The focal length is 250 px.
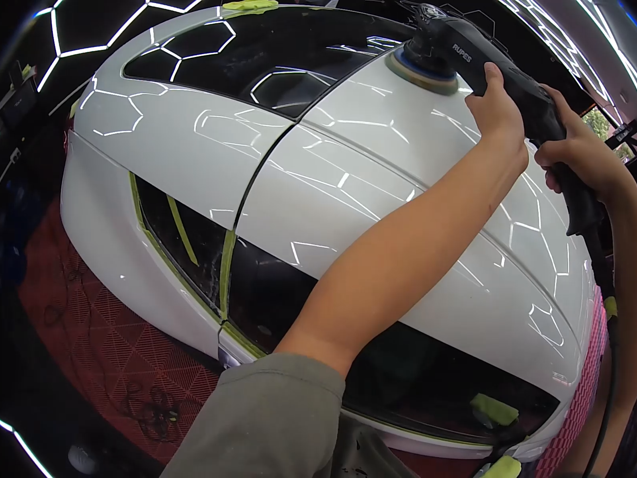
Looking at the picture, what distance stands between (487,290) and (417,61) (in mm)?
355

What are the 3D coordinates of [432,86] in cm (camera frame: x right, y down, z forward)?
(17.9, -24.8, 30.6)

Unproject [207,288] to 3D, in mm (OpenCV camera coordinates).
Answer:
(-188, 81, 375)

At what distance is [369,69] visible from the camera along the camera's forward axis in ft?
1.950

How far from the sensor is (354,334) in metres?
0.159

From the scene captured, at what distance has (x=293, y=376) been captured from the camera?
137 mm

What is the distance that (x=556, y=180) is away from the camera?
151 mm

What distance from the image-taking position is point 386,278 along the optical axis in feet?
0.514

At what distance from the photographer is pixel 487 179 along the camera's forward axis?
0.151 m

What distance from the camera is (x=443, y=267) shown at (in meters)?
0.172

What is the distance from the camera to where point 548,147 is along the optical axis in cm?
14.0

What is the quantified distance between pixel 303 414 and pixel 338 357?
4.8 cm

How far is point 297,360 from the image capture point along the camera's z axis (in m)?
0.144

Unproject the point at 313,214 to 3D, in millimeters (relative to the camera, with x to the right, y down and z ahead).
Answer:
(-7, -35, 356)
